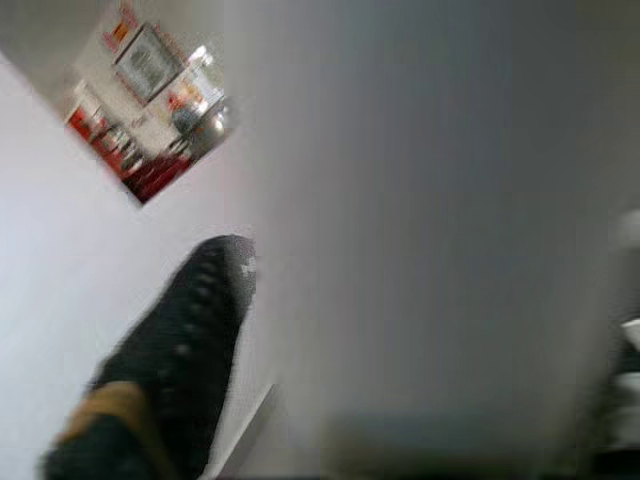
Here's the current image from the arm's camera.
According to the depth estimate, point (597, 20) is 4.0 inches from the camera.
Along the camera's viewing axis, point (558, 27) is 4.0 inches out.
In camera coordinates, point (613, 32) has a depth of 4.0 inches.
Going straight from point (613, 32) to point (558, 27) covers 0.5 inches.
